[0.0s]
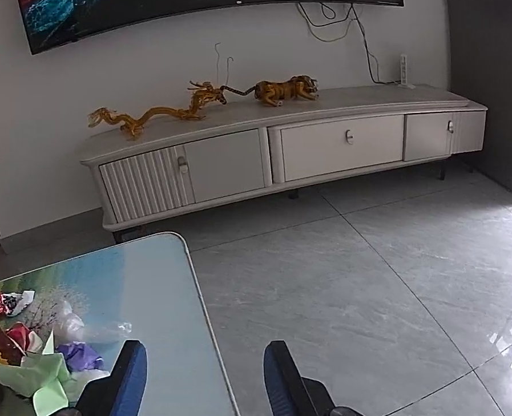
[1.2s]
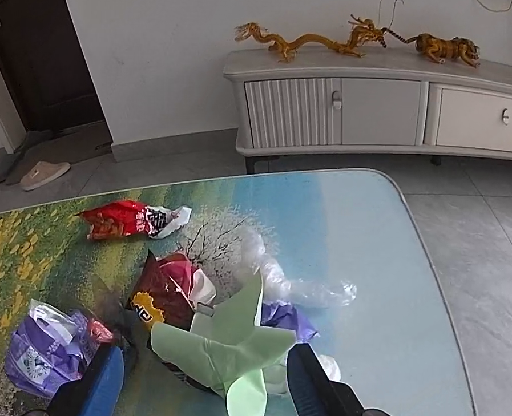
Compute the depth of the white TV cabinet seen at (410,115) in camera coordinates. 1037 mm, roughly.
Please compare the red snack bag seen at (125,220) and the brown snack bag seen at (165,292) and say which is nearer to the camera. The brown snack bag, I think.
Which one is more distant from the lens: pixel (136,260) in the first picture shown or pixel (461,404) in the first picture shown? Looks like pixel (461,404) in the first picture shown.
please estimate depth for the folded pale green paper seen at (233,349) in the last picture It's roughly 162 mm from the lens.
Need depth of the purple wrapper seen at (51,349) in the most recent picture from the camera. It's about 155 mm away.
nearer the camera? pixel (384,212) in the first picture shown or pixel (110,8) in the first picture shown Pixel (110,8) in the first picture shown, I think.
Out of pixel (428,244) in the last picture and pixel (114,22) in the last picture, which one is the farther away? It's pixel (114,22) in the last picture.
